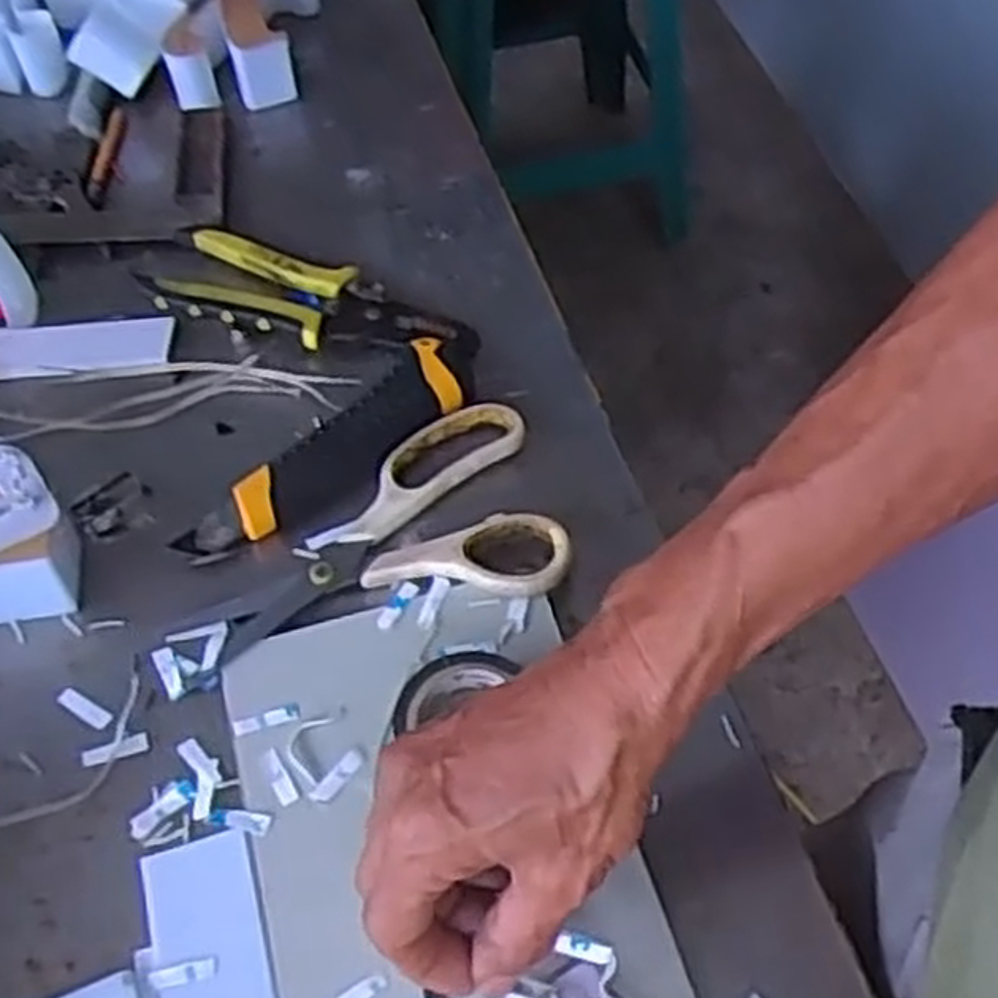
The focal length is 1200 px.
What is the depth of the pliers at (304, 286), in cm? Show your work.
Edges: (137, 273), (477, 346)
Physical span parallel to the image plane ≈ 18.0 cm
Span in pixels = √((477 − 137)² + (346 − 273)²) = 348 px
Depth = focal length × physical span / span in pixels = 1200 × 18.0 / 348 = 62.1 cm
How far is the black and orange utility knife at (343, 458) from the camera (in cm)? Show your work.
Edges: (196, 563), (475, 335)
Physical span parallel to the image plane ≈ 17.0 cm
Span in pixels = √((475 − 196)² + (563 − 335)²) = 360 px
Depth = focal length × physical span / span in pixels = 1200 × 17.0 / 360 = 56.7 cm
